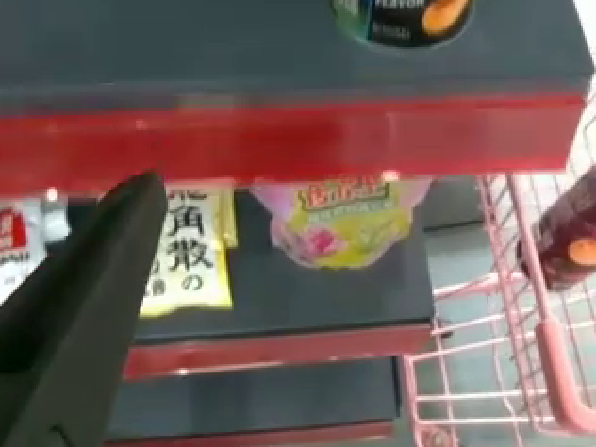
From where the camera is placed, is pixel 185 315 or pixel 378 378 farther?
pixel 378 378

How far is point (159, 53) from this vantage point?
25.6 centimetres

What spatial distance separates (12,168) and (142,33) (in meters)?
0.08

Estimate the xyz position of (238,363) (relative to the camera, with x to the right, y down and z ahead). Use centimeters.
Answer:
(-6.1, 14.7, 66.3)

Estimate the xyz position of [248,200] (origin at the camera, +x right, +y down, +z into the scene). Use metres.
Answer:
(-0.054, -0.025, 0.694)

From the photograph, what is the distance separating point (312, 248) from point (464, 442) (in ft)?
2.04

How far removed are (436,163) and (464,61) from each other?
4.6 cm

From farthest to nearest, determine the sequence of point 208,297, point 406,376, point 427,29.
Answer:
point 406,376 > point 208,297 > point 427,29

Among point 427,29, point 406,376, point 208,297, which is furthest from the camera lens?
point 406,376

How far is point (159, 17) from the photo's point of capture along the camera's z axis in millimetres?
265

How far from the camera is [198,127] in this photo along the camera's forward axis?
0.26 m

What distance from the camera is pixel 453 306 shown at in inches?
45.87

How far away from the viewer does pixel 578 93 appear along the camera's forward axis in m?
0.25

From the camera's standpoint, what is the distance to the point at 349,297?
2.133 ft

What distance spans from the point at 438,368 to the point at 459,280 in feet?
0.64

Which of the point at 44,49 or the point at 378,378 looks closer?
the point at 44,49

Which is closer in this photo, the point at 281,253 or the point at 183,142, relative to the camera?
the point at 183,142

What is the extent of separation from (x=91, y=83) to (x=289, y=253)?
42.2 cm

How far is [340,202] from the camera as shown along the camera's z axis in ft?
1.84

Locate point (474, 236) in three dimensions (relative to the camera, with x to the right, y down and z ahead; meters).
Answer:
(0.366, 0.028, 1.254)

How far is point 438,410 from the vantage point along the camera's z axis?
1043mm

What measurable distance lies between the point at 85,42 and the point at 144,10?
0.03 meters

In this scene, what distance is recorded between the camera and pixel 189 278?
642 mm
